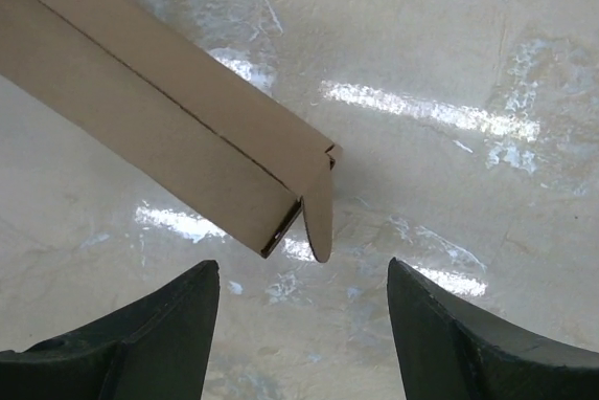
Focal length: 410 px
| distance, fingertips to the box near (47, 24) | 139 mm |
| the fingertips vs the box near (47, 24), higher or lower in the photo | lower |
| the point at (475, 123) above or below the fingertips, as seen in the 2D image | above |
